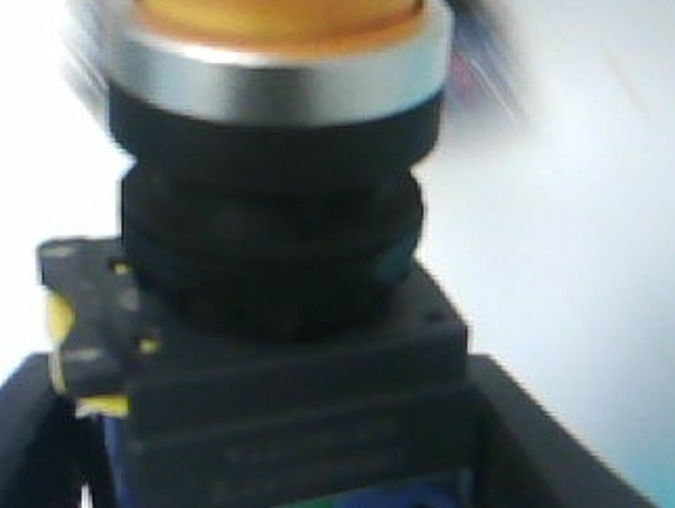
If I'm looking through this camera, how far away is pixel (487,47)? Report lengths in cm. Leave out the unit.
36.1
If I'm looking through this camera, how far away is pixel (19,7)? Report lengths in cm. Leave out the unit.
34.6
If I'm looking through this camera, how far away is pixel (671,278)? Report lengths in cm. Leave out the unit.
35.5
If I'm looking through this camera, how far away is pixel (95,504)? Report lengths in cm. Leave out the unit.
8.2
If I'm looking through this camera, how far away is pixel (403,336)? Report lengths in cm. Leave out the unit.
10.2
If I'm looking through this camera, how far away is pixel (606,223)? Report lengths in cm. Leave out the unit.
35.6
